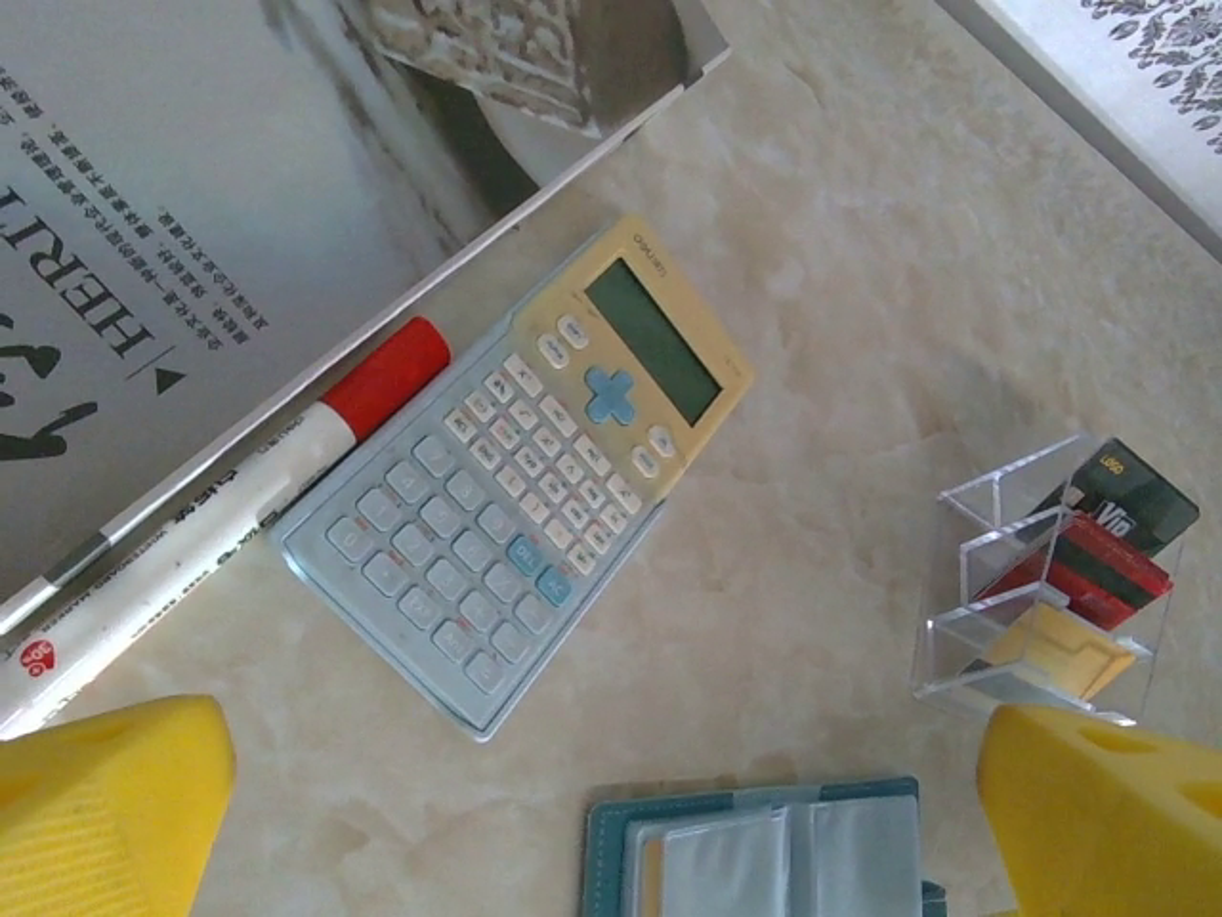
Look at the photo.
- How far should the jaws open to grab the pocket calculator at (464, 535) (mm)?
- About 79 mm.
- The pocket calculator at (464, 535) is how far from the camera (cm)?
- About 20.7 cm.
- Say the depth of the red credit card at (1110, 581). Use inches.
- About 12.9 in.
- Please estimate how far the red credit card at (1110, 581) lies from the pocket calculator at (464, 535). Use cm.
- About 29.1 cm.
